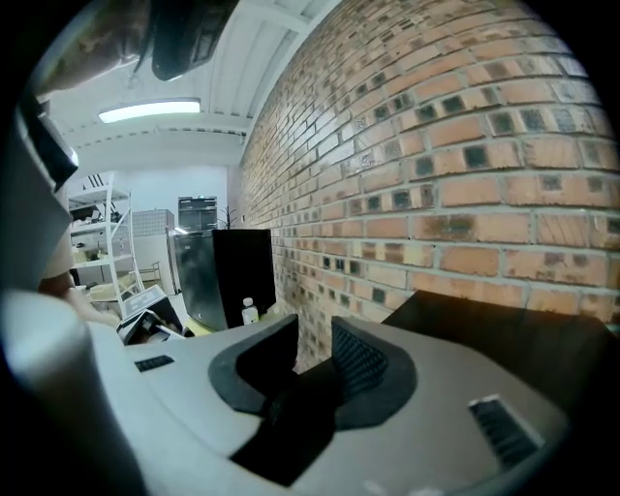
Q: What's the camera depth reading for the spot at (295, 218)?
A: roughly 70.8 cm
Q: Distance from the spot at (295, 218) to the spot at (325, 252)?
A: roughly 26.0 cm
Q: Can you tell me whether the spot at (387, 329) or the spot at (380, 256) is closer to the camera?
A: the spot at (387, 329)
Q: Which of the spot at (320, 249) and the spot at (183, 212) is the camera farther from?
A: the spot at (183, 212)
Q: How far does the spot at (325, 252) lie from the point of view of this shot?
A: roughly 54.4 cm
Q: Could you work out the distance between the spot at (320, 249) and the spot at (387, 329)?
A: roughly 49.2 cm
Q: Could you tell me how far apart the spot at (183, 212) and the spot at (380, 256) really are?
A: roughly 587.8 cm
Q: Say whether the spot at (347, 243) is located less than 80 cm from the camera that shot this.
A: yes
